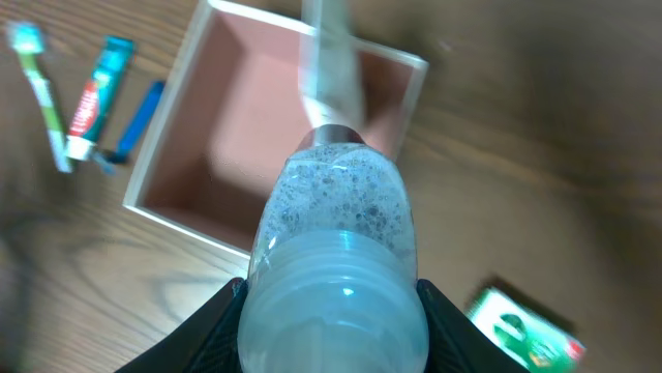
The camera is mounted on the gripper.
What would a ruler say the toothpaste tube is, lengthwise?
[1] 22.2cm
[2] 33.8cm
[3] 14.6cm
3
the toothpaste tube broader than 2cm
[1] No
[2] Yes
2
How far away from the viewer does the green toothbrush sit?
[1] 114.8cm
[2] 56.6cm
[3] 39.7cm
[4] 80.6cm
3
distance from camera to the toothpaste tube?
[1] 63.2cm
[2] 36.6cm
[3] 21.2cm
2
